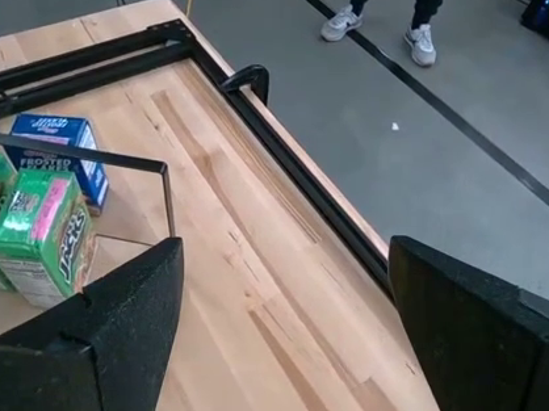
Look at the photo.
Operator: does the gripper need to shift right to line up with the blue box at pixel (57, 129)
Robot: nope
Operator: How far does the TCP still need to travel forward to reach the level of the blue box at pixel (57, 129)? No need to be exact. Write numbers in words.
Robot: three hundred fourteen millimetres
